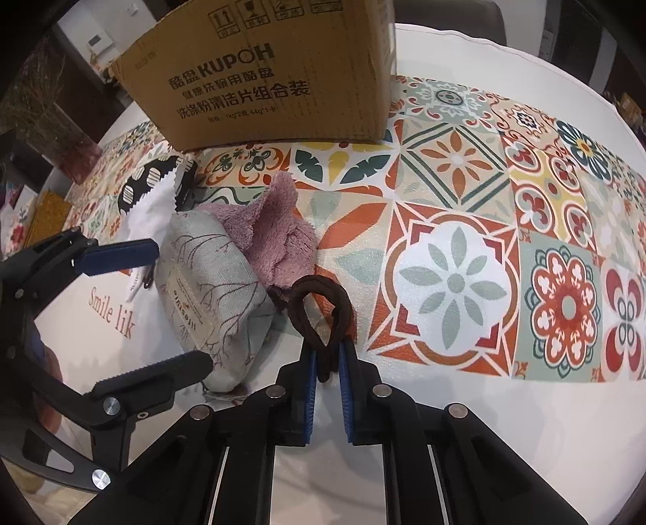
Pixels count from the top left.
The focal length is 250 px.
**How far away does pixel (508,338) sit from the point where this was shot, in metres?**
0.113 m.

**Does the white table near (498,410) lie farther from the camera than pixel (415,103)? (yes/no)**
No.

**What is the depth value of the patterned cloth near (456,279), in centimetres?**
13.0 cm.

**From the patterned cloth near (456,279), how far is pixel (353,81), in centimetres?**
13.7 cm.

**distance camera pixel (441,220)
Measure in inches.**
5.6 in.

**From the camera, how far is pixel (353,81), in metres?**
0.119 m.

